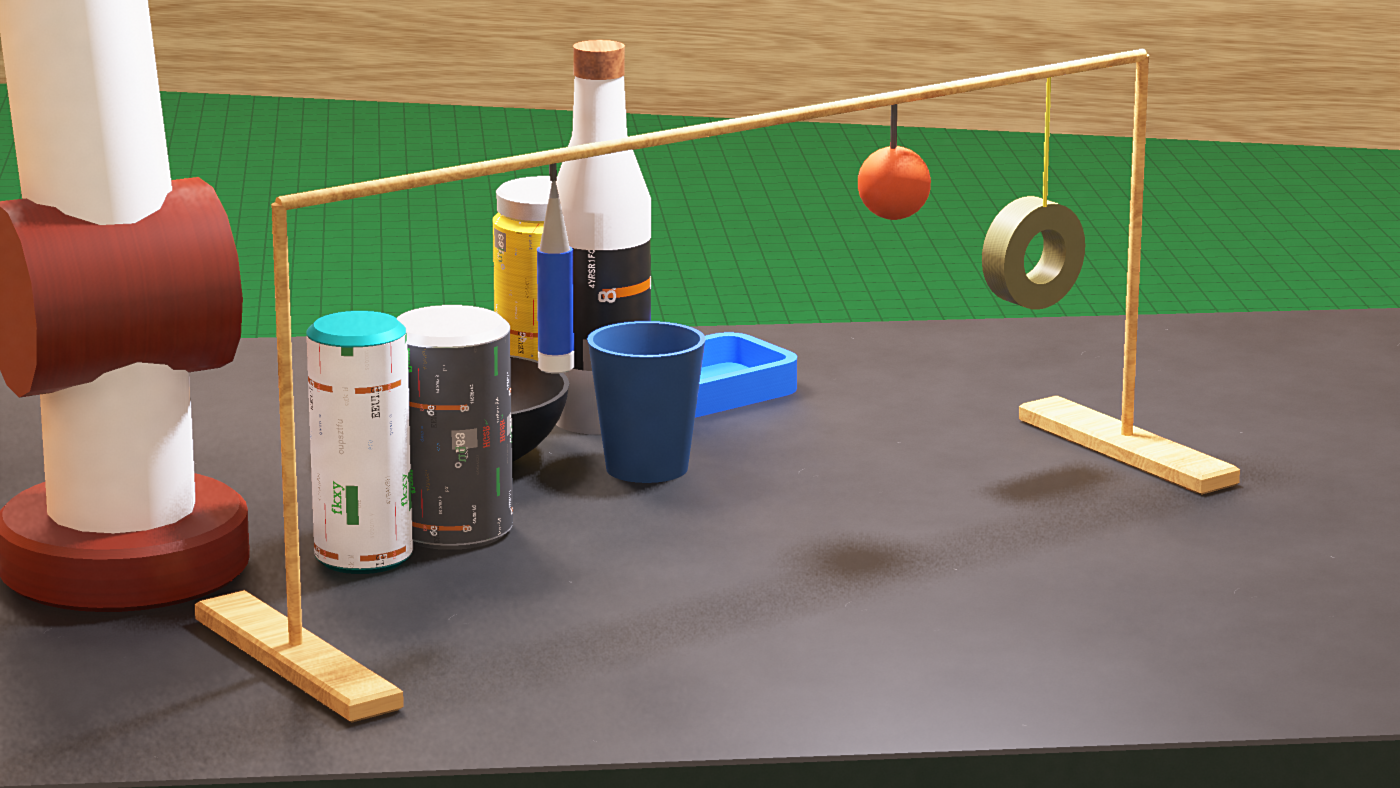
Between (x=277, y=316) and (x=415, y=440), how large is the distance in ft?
0.693

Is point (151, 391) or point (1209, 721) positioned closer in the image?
point (1209, 721)

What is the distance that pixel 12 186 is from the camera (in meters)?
5.255

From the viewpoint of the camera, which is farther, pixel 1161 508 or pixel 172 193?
pixel 1161 508

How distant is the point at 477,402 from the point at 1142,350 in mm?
548

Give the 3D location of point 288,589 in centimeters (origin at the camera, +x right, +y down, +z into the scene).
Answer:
(-20.5, 9.7, 173.8)

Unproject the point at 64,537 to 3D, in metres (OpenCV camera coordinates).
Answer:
(-0.333, 0.075, 1.826)

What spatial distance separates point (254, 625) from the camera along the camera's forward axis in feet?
5.813

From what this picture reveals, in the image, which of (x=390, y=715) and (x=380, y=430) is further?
(x=380, y=430)

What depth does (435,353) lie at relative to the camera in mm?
1868

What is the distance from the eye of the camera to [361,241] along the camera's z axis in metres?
4.972

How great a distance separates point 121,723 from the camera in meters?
1.685

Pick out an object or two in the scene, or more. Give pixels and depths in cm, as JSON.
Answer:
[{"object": "ball", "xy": [894, 183], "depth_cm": 188.0}, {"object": "can", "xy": [359, 441], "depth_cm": 184.4}]

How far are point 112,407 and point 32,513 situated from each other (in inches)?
3.58

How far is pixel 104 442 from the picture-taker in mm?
1816

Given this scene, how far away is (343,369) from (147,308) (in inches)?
4.33

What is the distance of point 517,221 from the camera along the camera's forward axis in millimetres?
2131

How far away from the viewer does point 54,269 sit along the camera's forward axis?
1.767 metres
